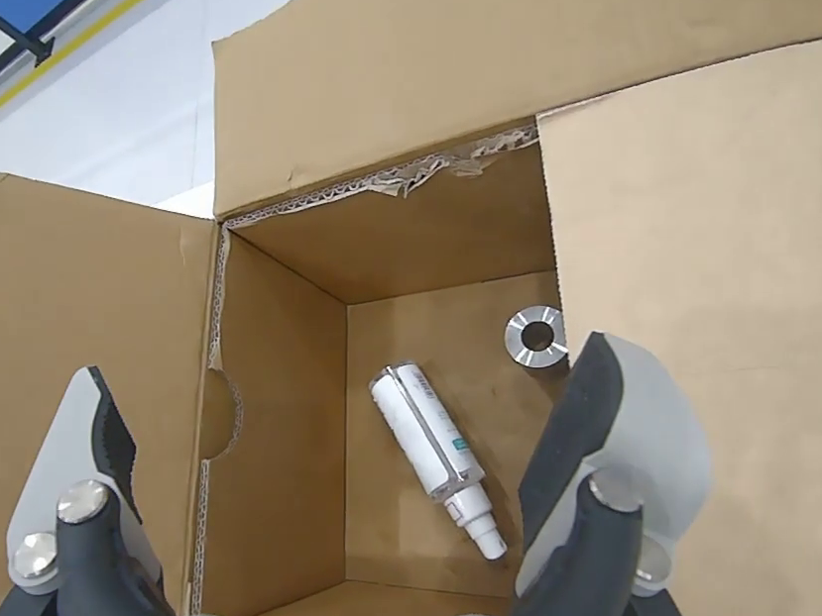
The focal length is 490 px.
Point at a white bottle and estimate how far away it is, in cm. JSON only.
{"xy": [433, 453], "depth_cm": 31.3}
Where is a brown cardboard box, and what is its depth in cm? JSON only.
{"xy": [733, 290], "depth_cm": 16.2}
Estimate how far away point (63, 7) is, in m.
2.197
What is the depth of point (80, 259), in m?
0.267
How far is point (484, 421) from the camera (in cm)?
33.8
